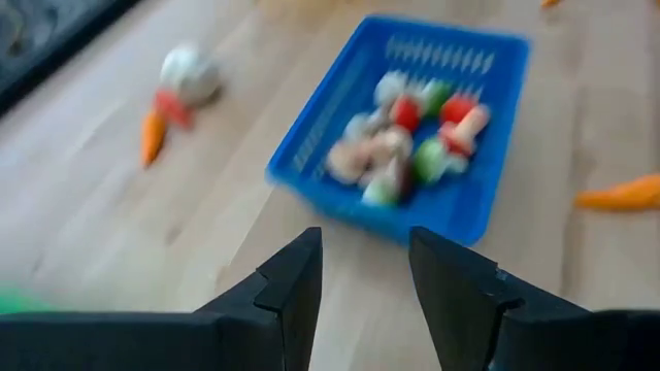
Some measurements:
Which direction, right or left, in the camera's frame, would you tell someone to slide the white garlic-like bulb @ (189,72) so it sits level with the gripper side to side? Right
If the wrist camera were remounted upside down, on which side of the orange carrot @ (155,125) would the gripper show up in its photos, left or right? Left
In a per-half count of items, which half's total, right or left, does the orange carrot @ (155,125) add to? Left
